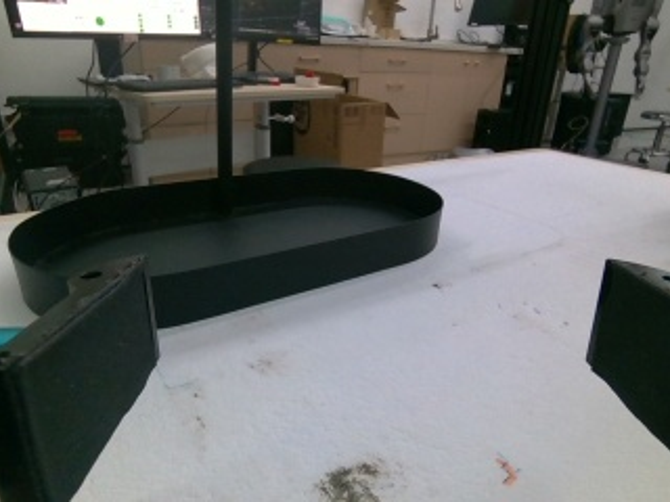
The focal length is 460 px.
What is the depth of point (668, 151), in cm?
322.7
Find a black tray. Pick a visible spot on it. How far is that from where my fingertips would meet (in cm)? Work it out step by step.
Where the fingertips would meet: at (365, 281), depth ≈ 11.4 cm
Black tray: at (321, 224), depth ≈ 37.3 cm
Forward = object depth − fingertip depth = 37.3 − 11.4 = 25.9 cm
Right of the fingertips ≈ -1.4 cm
Down from the fingertips ≈ -2.9 cm
Total distance = √(forward² + right² + down²) = √(25.9² + (-1.4)² + (-2.9)²) = 26.1 cm
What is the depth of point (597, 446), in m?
0.17
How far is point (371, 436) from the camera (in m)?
0.17
